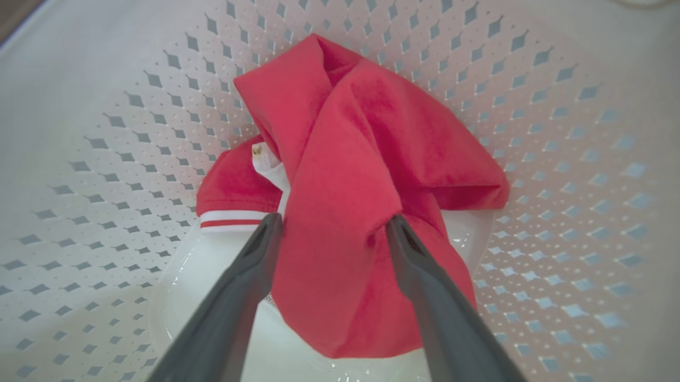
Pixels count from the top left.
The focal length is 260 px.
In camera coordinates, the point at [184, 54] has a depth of 12.7 centimeters.
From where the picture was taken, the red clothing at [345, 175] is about 11.4 centimeters away.
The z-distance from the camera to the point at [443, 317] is 6.3 centimeters.
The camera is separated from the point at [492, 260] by 17.3 centimeters.
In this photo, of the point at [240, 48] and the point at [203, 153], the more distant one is the point at [203, 153].
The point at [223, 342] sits 6.1 centimeters from the camera.
